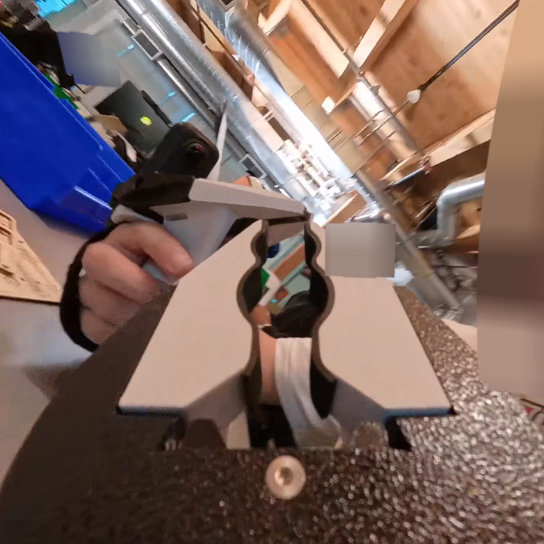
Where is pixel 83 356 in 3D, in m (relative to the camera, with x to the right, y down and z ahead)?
(-0.131, 0.058, 0.235)

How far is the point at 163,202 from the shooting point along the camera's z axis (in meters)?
0.18

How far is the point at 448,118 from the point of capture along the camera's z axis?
3065 millimetres

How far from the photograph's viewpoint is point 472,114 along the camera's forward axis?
2823 mm

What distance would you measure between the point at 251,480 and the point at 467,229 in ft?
13.38

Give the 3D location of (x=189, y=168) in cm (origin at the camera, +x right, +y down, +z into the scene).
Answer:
(-6.9, -8.9, 27.1)

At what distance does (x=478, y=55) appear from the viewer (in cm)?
242.5

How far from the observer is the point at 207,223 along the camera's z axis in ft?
0.56

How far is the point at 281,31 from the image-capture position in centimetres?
392.4

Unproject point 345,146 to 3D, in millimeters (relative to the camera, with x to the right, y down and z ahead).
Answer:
(904, -1543, 3750)

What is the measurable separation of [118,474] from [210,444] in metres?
0.01

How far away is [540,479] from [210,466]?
0.180 feet

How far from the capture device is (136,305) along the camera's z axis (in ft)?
0.65

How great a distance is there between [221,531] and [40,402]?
0.17 meters

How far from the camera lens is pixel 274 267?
3.54 meters

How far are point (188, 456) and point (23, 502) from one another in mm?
26

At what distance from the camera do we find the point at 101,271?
182 mm

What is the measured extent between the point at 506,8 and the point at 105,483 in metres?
3.22
